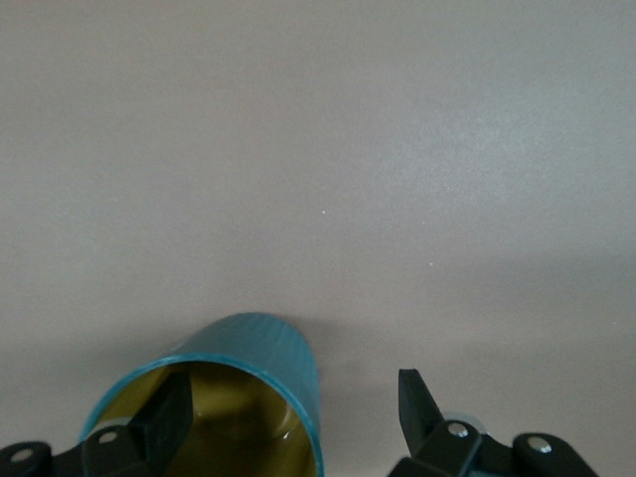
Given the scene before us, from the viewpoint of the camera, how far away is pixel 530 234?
217mm

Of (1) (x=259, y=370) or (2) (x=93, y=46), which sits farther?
(2) (x=93, y=46)

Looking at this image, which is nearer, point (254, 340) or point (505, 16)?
point (254, 340)

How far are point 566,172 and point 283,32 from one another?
182 mm

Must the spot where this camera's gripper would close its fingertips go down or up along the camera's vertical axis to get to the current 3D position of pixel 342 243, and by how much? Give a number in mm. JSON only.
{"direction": "up", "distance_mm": 58}

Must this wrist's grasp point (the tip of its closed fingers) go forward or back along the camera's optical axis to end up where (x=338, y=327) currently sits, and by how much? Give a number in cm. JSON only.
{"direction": "forward", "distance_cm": 5.3}

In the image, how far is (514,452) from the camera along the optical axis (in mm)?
99

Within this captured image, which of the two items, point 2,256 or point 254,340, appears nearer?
point 254,340

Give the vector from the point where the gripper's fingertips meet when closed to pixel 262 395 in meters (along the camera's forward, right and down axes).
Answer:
(0.044, -0.020, 0.024)

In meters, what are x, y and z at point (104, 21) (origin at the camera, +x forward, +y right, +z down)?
(0.220, -0.125, -0.126)

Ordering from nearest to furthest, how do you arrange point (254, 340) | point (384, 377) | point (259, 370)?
point (259, 370)
point (254, 340)
point (384, 377)

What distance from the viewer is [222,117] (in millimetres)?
220

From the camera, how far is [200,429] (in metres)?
0.205

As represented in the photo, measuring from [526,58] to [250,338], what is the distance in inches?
8.53

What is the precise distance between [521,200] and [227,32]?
0.195m

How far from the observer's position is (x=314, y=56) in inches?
8.68

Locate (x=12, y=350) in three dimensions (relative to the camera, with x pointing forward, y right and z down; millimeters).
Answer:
(215, -174, 62)

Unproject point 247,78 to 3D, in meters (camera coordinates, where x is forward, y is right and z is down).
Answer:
(0.220, -0.042, -0.093)

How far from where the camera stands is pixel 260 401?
0.208 meters

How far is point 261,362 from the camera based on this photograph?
136mm

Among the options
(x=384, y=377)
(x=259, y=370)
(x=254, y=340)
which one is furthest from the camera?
(x=384, y=377)

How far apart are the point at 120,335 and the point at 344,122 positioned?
0.175 metres

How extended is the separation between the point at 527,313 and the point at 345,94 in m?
0.161

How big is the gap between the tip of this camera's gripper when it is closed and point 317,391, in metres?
0.021

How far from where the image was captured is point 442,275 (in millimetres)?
217

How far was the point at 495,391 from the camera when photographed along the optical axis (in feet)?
0.704

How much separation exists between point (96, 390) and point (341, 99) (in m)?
0.215
